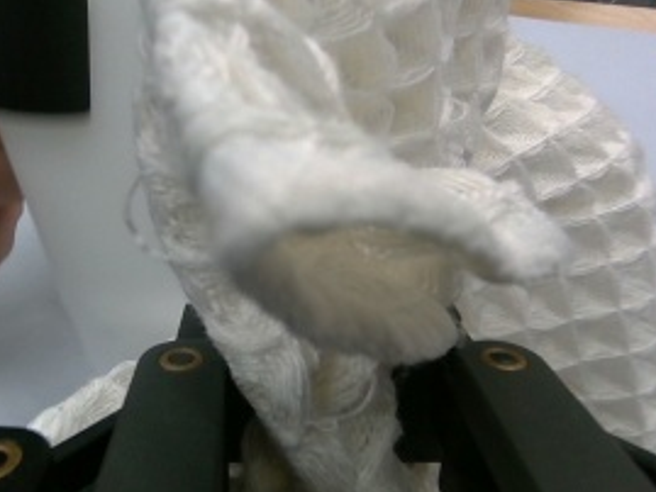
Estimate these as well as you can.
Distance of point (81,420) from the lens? Depth: 7.6 centimetres.
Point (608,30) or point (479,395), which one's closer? Going with point (479,395).
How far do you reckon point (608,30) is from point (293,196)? Roughly 41.8 centimetres in a straight line.
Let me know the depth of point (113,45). Roughly 9.4 centimetres from the viewpoint.
